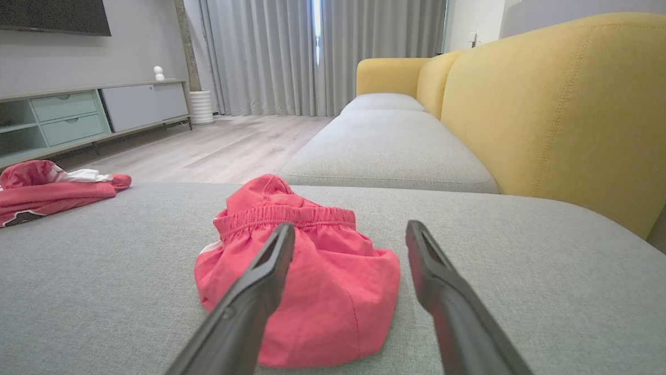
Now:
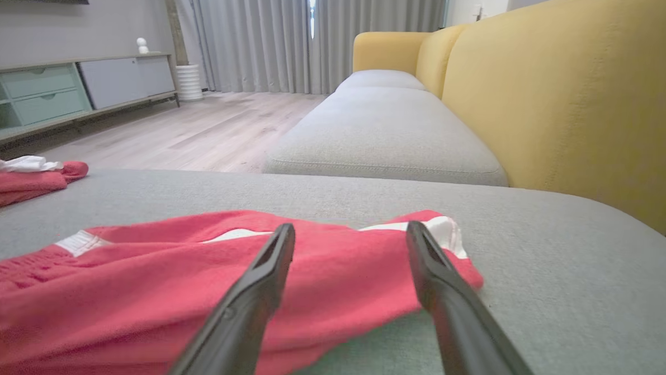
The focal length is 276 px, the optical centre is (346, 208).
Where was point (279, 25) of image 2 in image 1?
[286, 53]
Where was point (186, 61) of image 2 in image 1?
[199, 87]
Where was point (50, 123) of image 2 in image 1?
[72, 145]
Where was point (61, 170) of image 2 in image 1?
[110, 182]
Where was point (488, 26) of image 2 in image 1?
[480, 53]
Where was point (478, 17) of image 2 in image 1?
[473, 43]
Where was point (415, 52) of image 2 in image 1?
[415, 76]
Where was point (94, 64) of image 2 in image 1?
[114, 91]
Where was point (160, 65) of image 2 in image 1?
[175, 91]
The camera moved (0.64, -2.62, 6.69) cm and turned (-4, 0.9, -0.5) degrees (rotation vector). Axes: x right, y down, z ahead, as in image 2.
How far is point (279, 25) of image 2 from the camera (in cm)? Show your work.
In image 1: (286, 53)
Lens distortion: small
Without the rotation = (286, 53) rotated by (4, -0.9, 0.5) degrees = (280, 25)
Disparity in x = 280 − 279 = 1 px, too small to triangulate
Depth by eye ≈ 326.4 cm
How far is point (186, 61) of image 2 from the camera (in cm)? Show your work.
In image 1: (199, 87)
Lens distortion: small
Without the rotation = (199, 87) rotated by (4, -0.9, 0.5) degrees = (189, 61)
Disparity in x = 189 − 186 = 3 px, too small to triangulate
Depth by eye ≈ 298.0 cm
